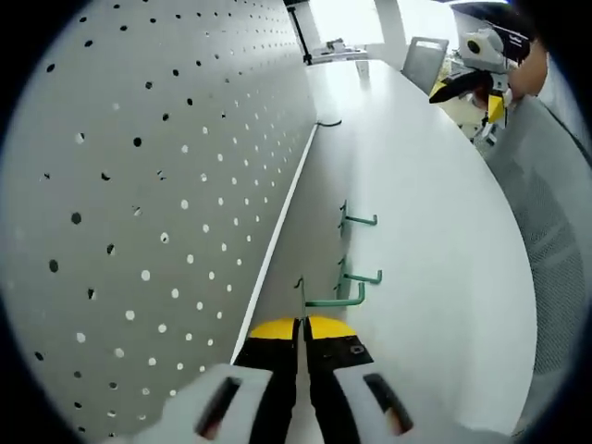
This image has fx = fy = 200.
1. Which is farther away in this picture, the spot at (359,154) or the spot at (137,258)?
the spot at (359,154)
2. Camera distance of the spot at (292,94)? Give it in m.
0.267 meters
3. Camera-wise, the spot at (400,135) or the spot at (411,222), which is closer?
the spot at (411,222)
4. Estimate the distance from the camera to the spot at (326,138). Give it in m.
0.365 meters
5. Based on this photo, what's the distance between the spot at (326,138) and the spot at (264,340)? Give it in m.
0.375 meters
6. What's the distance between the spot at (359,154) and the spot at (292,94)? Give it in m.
0.150 meters
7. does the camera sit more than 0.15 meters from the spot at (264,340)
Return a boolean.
false
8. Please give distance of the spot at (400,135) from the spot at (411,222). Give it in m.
0.217 meters
